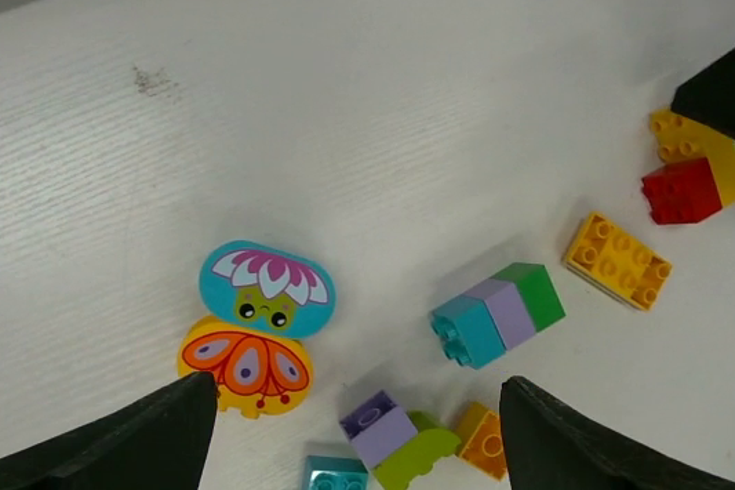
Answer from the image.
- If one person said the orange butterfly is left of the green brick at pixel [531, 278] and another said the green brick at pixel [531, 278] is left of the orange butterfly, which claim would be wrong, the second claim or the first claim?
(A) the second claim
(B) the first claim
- (A) the second claim
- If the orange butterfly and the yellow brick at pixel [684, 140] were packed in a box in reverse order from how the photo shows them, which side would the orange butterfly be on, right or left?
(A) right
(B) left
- (A) right
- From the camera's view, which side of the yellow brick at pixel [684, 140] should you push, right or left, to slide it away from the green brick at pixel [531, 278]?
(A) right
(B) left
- (B) left
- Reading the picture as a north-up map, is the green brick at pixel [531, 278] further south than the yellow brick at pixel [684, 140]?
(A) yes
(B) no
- (A) yes
